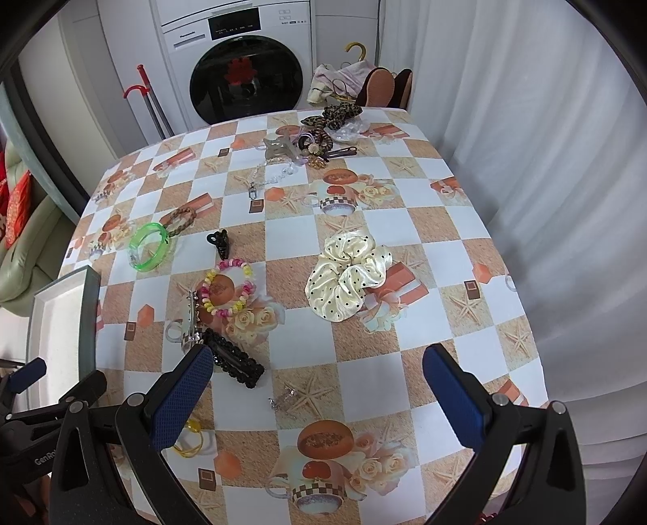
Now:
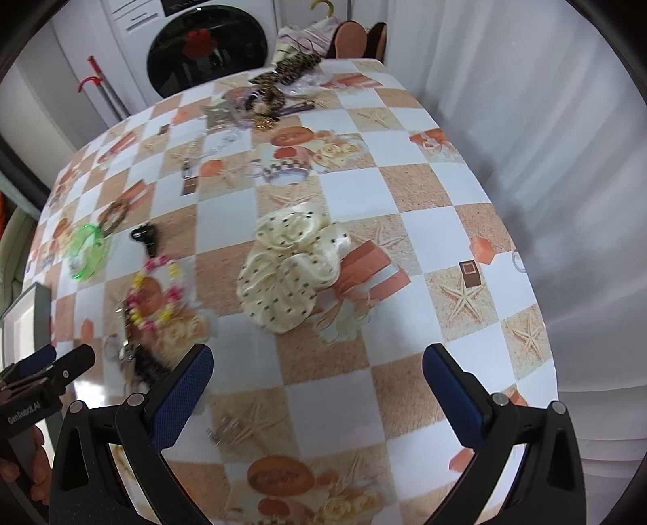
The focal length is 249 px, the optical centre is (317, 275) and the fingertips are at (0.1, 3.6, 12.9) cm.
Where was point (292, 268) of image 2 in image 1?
[353, 273]
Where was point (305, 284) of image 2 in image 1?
[362, 284]
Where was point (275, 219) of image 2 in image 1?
[341, 239]
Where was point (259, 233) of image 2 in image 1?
[328, 248]
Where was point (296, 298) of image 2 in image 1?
[353, 295]
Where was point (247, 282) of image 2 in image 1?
[313, 283]
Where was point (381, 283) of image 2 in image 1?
[408, 292]
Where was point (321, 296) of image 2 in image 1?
[367, 298]
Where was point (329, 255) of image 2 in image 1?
[380, 266]
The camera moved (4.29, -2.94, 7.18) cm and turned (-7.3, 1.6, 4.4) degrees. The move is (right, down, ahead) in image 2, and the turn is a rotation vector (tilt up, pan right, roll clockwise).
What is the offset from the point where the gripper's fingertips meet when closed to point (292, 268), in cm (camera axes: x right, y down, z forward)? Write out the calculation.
Same point in image 1: (353, 273)
Lens distortion: small
Corrected for the turn = (353, 273) rotated by (7.3, -1.6, -4.4) degrees = (345, 239)
Shift in x = 345 - 292 = 53 px
Pixels from centre = 345 - 317 = 28 px
Depth = (focal length * move right - pixels from centre * move ahead) / shift = (249 * 4.29 - 28 * 7.18) / 53 = (1068.21 - 201.04) / 53 = 867.17 / 53 = 16.4 cm
Right of the camera = (x - centre x) * depth / focal length = (292 - 317) * 16.4 / 249 = -1.6 cm
Down from the camera = (y - centre y) * depth / focal length = (268 - 275) * 16.4 / 249 = -0.5 cm
Offset = (right, down, depth) - fingertips = (-1.6, -0.5, 16.4) - (0.1, 3.6, 12.9) = (-1.7, -4.1, 3.5) cm
Would closing now pinch that exact spot? no
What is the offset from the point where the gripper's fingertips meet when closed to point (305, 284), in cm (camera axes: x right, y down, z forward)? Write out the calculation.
Same point in image 1: (362, 284)
Lens distortion: small
Corrected for the turn = (362, 284) rotated by (7.3, -1.6, -4.4) degrees = (354, 249)
Shift in x = 354 - 305 = 49 px
Pixels from centre = 354 - 317 = 37 px
Depth = (focal length * move right - pixels from centre * move ahead) / shift = (249 * 4.29 - 37 * 7.18) / 49 = (1068.21 - 265.66) / 49 = 802.55 / 49 = 16.4 cm
Right of the camera = (x - centre x) * depth / focal length = (305 - 317) * 16.4 / 249 = -0.8 cm
Down from the camera = (y - centre y) * depth / focal length = (284 - 275) * 16.4 / 249 = 0.6 cm
Offset = (right, down, depth) - fingertips = (-0.8, 0.6, 16.4) - (0.1, 3.6, 12.9) = (-0.9, -3.0, 3.5) cm
Would closing now pinch that exact spot? no
